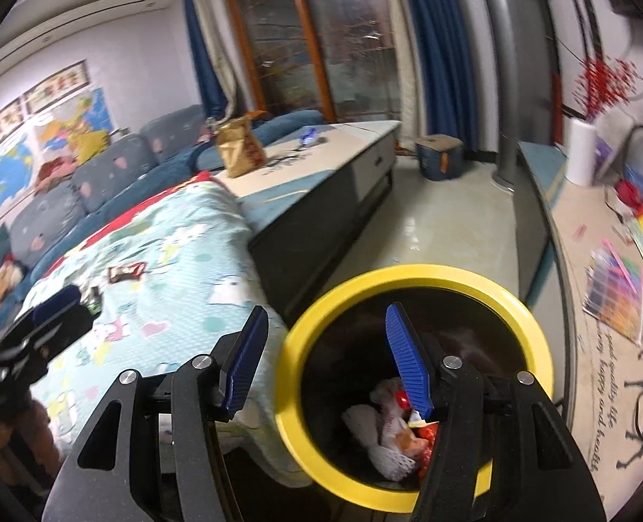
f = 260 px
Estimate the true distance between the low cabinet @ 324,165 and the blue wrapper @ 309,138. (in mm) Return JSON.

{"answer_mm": 345}

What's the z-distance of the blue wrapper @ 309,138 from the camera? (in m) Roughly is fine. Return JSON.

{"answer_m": 1.17}

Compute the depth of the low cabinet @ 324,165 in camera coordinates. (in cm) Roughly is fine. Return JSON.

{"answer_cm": 93}

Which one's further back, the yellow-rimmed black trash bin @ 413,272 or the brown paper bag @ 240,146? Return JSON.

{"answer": "brown paper bag"}

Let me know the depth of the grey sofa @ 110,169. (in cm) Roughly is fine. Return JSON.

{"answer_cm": 187}

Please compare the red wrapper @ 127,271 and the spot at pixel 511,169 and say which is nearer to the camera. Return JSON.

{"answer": "red wrapper @ 127,271"}

